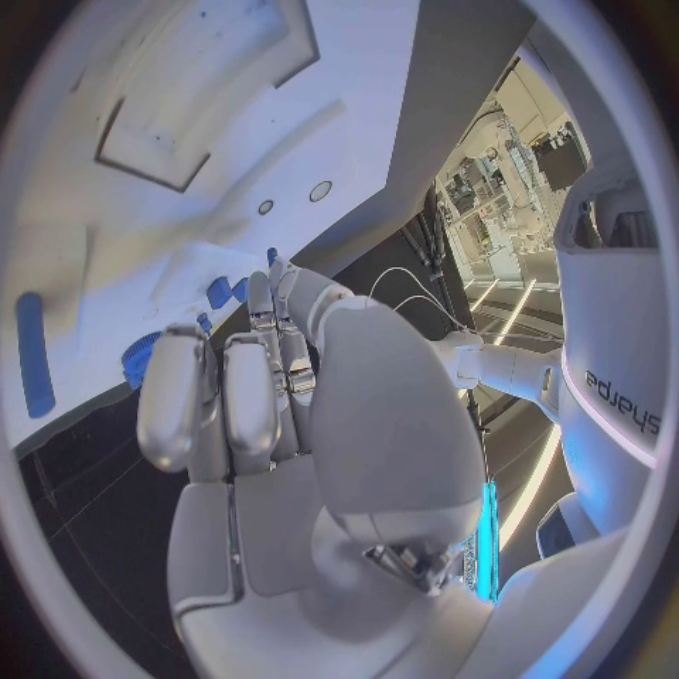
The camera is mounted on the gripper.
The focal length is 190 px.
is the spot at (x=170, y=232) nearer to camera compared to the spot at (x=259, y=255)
yes

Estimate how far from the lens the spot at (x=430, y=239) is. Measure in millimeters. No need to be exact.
approximately 619 mm

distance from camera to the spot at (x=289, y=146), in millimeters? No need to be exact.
approximately 86 mm

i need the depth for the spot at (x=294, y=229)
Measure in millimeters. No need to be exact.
approximately 185 mm

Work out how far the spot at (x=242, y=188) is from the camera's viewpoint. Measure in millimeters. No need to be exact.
approximately 95 mm

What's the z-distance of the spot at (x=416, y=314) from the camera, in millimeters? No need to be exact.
approximately 642 mm

